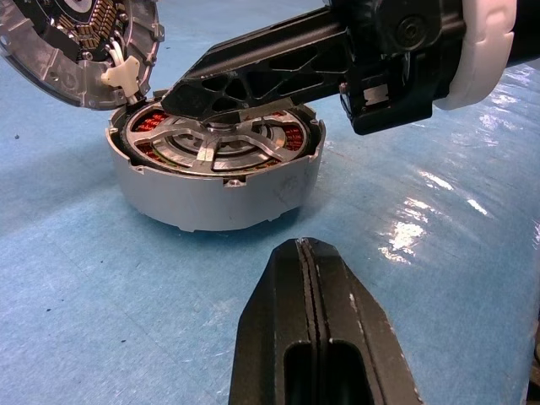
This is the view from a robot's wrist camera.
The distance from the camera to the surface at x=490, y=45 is 9.3 cm.
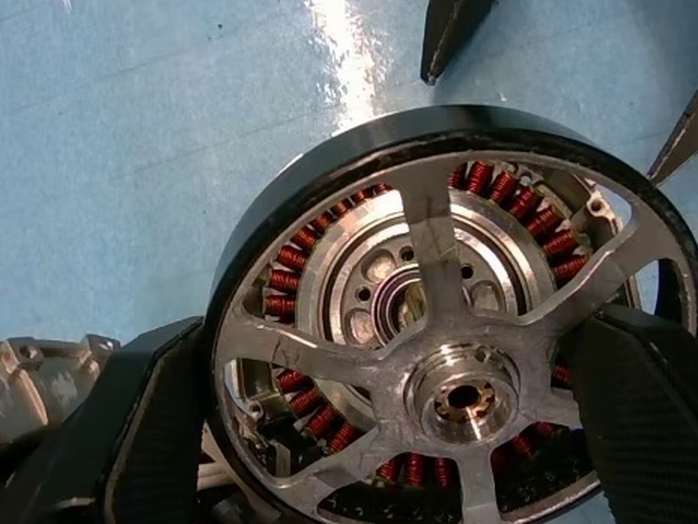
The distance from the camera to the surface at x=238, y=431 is 10.0 cm.
